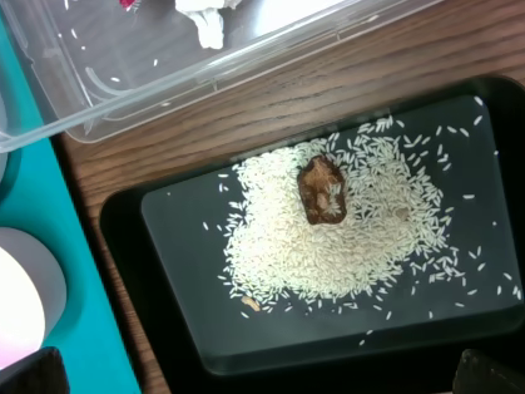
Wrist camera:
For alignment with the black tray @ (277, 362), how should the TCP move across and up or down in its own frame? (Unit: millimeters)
Right: 14 mm and down: 168 mm.
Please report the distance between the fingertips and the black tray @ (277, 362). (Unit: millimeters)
~246 mm.
